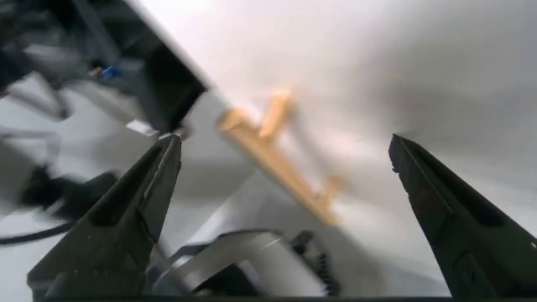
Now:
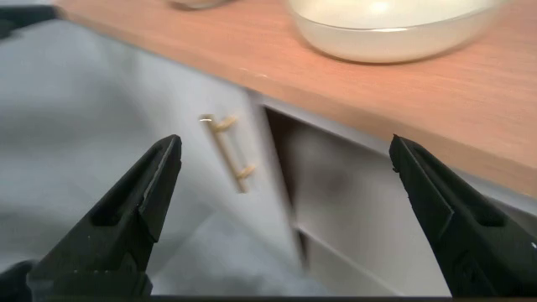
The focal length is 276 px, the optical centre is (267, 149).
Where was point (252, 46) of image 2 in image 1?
out of view
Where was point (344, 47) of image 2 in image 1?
out of view
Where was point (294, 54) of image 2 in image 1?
out of view
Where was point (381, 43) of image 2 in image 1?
out of view
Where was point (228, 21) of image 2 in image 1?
out of view
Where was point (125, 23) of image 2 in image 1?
out of view
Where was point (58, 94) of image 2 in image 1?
out of view
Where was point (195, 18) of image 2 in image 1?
out of view
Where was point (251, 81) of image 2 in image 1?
out of view
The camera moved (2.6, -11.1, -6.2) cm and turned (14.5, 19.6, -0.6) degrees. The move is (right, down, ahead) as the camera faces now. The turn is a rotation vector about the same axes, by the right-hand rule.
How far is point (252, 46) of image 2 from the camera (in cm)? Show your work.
Match in image 1: out of view, so can't triangulate
Estimated depth ≈ 24.2 cm
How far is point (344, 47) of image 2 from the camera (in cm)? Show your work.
Match in image 1: out of view, so can't triangulate
Estimated depth ≈ 18.6 cm
